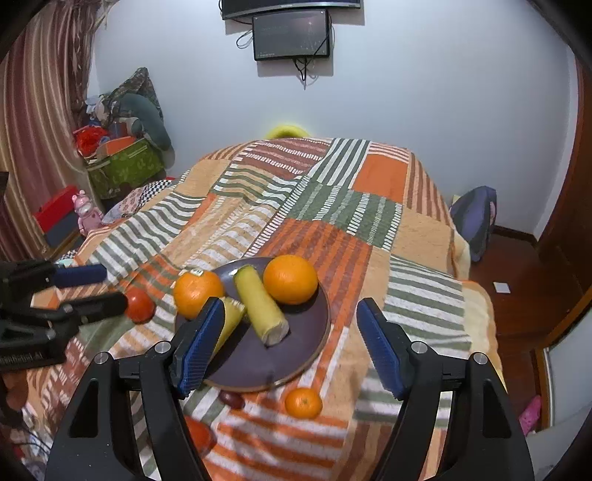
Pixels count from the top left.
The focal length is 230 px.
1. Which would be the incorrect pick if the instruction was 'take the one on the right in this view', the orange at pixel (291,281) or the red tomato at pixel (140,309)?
the red tomato
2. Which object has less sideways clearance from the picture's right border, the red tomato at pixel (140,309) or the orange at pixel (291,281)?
the orange
